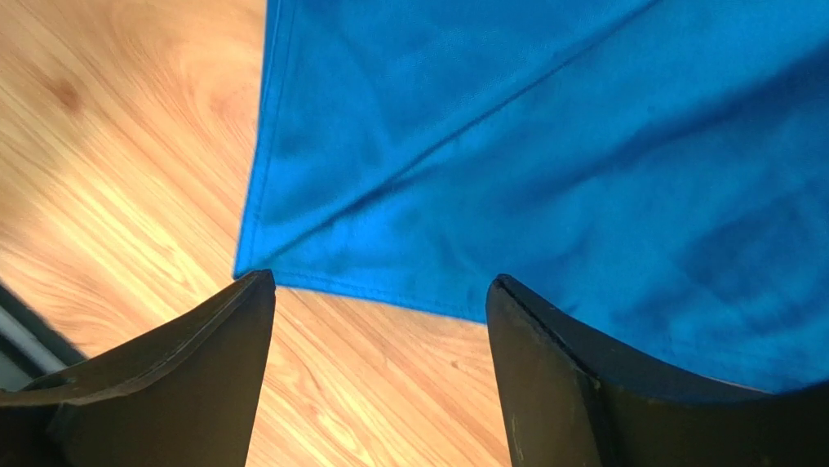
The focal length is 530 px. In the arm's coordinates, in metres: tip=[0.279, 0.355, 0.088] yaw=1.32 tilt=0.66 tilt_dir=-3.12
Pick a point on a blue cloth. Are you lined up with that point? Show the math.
Blue cloth: pixel (591, 113)
Where the gripper would land if lowered straight down: (414, 223)
Gap right in the picture ~ 0.065 m
Gap up in the picture ~ 0.045 m
Picture right, in the arm's axes = (cos(yaw), sin(yaw)) = (cos(1.32), sin(1.32)) = (0.248, 0.969)
Picture up, in the arm's axes = (-sin(yaw), cos(yaw)) = (-0.969, 0.248)
Move = gap right * picture right + gap up * picture up = 0.065 * (0.248, 0.969) + 0.045 * (-0.969, 0.248) = (-0.027, 0.074) m
Goal = tip + move = (0.279, 0.355) + (-0.027, 0.074) = (0.252, 0.429) m
Distance to move = sqrt((-0.027)**2 + 0.074**2) = 0.079 m
Lined up (within 0.02 m)? 0.079 >= 0.02, so no
